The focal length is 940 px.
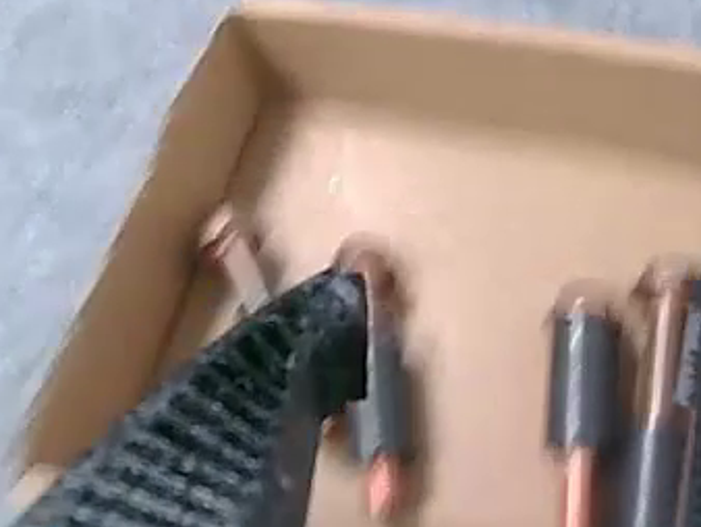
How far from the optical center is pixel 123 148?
0.307 metres

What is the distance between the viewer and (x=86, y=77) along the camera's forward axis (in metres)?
0.323

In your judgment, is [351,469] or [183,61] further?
[183,61]

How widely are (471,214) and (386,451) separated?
7.4 centimetres

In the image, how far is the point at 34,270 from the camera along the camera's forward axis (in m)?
0.293

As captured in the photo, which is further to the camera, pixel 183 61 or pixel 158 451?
pixel 183 61

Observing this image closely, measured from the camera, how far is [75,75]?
0.325 m

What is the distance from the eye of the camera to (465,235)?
0.268 m

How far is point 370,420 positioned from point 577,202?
87 mm

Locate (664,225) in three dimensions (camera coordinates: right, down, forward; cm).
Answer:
(8.8, -1.0, 25.7)

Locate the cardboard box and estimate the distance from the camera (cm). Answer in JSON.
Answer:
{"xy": [480, 75], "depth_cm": 26.5}

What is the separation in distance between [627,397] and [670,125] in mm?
79

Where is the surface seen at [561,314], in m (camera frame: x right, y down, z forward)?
(0.054, 0.013, 0.239)

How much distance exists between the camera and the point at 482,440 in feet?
0.792

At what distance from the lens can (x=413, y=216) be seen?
10.77 inches

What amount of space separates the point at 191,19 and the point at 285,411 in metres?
0.246

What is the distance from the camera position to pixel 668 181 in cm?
26.2

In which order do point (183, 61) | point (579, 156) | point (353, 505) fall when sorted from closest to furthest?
1. point (353, 505)
2. point (579, 156)
3. point (183, 61)
